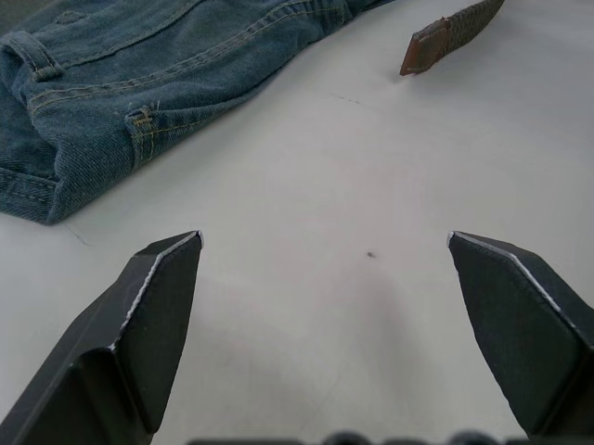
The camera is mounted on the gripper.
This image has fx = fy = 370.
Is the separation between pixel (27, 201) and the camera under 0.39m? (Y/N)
Y
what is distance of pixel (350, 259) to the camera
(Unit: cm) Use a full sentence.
In this image, the depth of pixel (350, 259) is roughly 15.5cm.
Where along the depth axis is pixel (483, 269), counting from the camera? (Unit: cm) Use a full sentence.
From where the picture was taken, pixel (483, 269) is about 8.5cm away.
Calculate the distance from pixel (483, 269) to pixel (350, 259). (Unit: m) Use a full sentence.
Measured point to point, pixel (483, 269) and pixel (350, 259) are 0.073m apart.
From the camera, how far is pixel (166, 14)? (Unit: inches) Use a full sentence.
The camera is separated from pixel (166, 14) by 8.7in.
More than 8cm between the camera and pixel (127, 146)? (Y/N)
Y
